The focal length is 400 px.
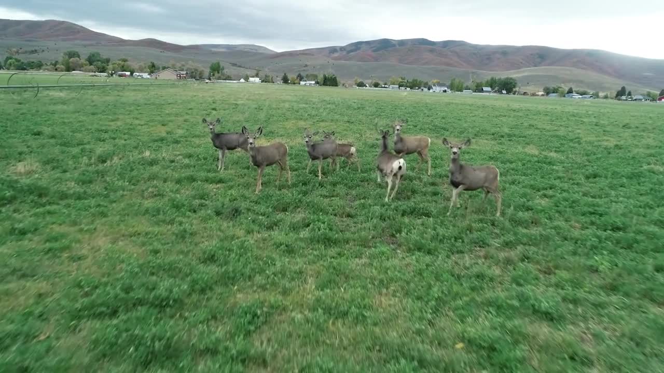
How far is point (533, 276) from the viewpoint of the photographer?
6504 mm

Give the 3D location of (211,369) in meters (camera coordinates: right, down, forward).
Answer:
(-1.22, 1.86, 4.11)

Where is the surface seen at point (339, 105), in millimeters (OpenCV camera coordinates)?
(782, -8444, 41938)

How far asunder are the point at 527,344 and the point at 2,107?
3007 cm

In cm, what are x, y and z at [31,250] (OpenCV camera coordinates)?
(-504, 108, 677)

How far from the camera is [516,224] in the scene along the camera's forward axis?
9133mm

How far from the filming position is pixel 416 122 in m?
29.0

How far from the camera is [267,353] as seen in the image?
4.45 meters

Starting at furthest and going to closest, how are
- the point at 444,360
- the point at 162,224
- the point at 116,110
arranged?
1. the point at 116,110
2. the point at 162,224
3. the point at 444,360

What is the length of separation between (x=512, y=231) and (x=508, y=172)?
21.2ft

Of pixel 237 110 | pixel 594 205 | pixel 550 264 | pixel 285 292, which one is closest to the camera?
pixel 285 292

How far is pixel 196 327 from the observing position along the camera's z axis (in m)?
4.87

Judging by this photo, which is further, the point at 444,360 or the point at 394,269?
the point at 394,269

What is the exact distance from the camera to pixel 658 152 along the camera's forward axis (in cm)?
1958

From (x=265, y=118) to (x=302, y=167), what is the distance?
14.0 meters

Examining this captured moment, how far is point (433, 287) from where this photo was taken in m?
6.05

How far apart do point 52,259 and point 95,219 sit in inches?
76.2

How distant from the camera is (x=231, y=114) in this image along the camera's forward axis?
28.9 meters

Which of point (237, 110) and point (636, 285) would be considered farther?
point (237, 110)

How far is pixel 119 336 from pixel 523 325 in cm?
486

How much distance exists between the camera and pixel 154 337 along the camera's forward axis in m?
4.57

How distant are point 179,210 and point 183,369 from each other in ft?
18.4

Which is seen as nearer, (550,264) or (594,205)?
(550,264)
